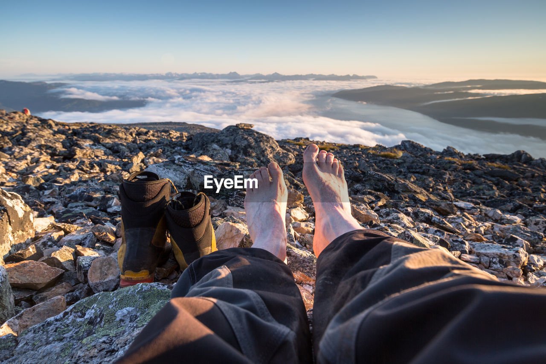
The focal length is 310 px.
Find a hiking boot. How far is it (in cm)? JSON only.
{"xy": [142, 227], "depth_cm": 66.6}
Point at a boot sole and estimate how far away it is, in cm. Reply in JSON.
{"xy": [135, 278], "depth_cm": 61.4}
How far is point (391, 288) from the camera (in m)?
0.374
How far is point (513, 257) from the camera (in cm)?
82.7
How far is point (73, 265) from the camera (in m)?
0.667
